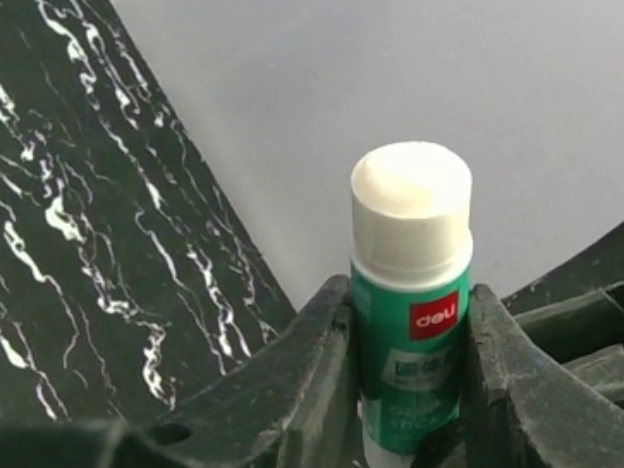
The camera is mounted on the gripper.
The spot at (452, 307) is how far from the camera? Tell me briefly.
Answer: Roughly 11.6 centimeters.
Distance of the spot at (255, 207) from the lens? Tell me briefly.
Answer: Depth: 88.0 centimeters.
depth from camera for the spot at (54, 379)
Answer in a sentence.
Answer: The depth is 57.1 centimeters.
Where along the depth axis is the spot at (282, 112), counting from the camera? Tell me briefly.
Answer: Somewhere near 84.9 centimeters.
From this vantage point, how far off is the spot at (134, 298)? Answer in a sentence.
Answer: That's 67.2 centimeters.
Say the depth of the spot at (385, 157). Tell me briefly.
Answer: Estimated at 10.8 centimeters.
